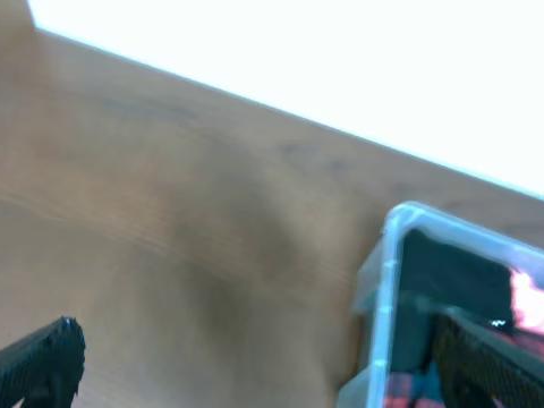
**Question:** Please determine whether the point at <485, 205> is closer to the camera than the point at <326, 246>.
(a) No
(b) Yes
**Answer:** a

**Question:** please estimate depth for the point at <294, 85>
(a) 308 mm
(b) 145 mm
(c) 653 mm
(d) 1386 mm
**Answer:** c

**Question:** Please compute the straight-line distance between the point at <244, 59> and the point at <449, 82>.
(a) 176 mm
(b) 333 mm
**Answer:** b

**Question:** Could you estimate how far the point at <244, 59> is from the camera?
(a) 414 mm
(b) 636 mm
**Answer:** b

